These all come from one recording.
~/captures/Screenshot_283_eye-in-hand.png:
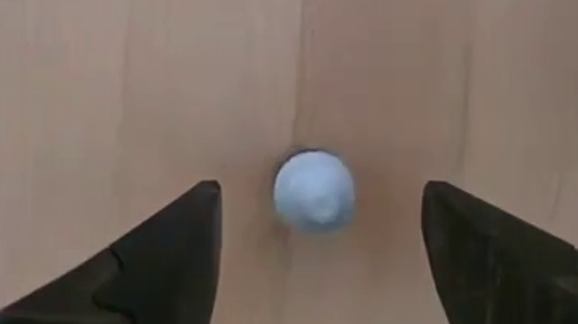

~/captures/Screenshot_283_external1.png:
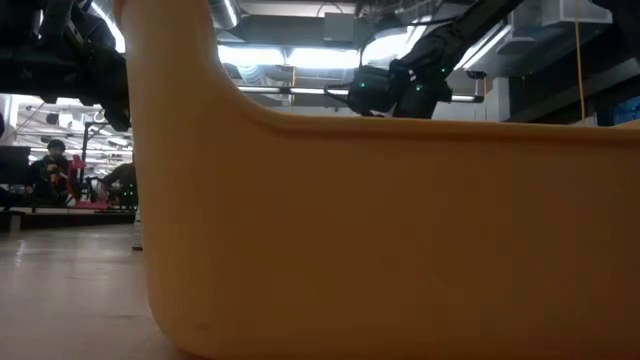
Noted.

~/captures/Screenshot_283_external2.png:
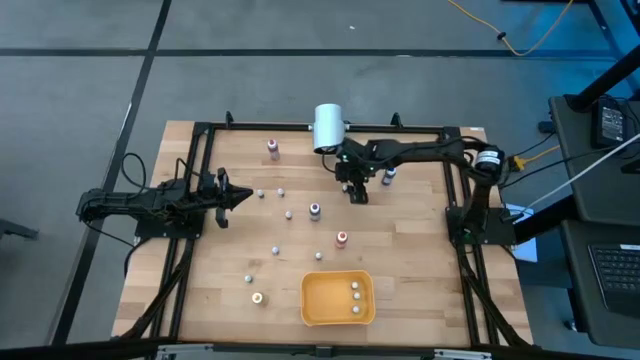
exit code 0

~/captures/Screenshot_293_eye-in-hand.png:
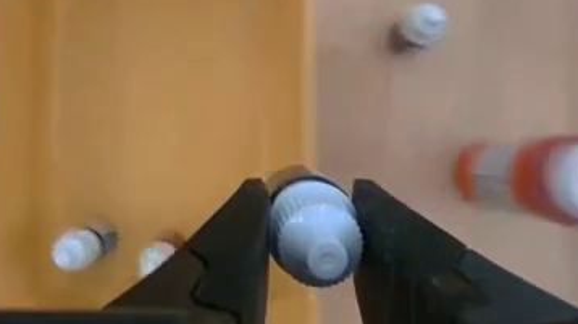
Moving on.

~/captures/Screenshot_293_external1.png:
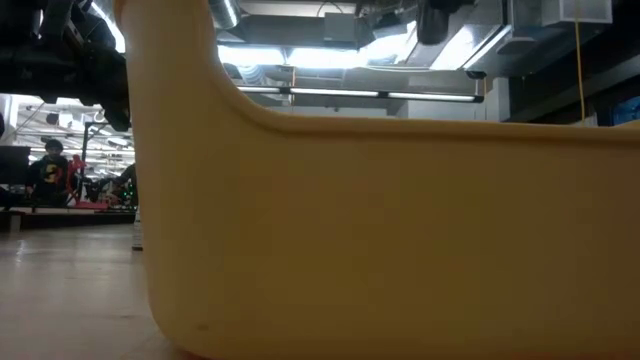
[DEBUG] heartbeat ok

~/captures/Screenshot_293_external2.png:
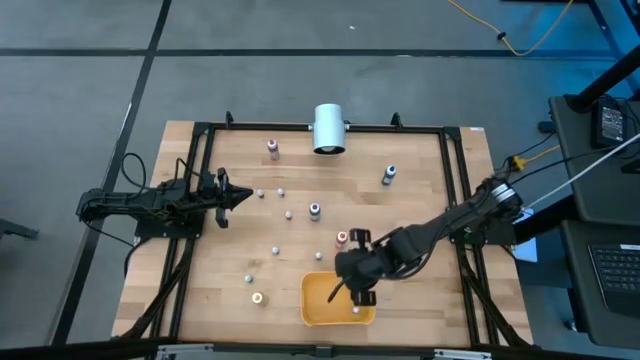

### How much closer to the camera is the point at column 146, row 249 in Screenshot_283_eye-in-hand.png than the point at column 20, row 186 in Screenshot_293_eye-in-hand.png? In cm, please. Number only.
15.7

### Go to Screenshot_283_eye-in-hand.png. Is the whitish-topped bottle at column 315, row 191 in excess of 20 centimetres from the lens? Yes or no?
No

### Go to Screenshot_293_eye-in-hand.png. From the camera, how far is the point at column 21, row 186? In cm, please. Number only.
23.2

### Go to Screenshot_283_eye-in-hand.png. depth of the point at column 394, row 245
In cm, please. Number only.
14.7

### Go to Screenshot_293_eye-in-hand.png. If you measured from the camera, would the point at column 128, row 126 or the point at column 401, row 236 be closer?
point at column 401, row 236

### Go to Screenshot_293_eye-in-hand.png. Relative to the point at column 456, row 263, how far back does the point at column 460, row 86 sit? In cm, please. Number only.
20.3

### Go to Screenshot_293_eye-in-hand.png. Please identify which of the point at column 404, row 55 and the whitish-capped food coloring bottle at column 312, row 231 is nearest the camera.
whitish-capped food coloring bottle at column 312, row 231

